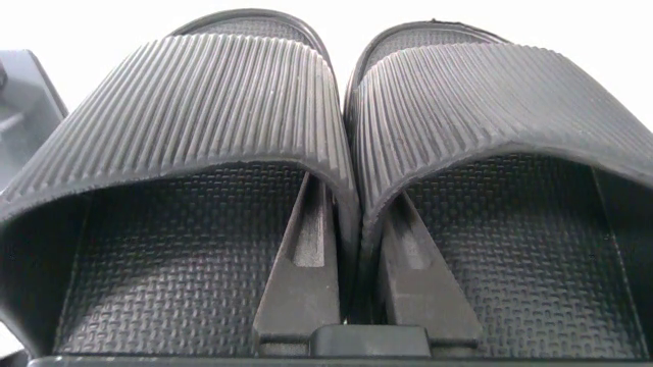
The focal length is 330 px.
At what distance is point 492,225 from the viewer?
120 millimetres

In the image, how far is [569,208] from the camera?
12.0 centimetres

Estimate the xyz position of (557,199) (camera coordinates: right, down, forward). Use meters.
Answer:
(0.086, 0.006, 0.122)

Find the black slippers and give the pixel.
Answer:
(204, 112)

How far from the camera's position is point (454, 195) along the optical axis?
122mm

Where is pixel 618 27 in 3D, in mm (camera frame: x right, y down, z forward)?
(315, -168, 356)

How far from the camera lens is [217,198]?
119 mm

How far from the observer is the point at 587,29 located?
36.2 centimetres

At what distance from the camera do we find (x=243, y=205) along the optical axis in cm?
11.9

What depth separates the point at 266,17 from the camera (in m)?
0.162

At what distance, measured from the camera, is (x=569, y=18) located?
369 millimetres
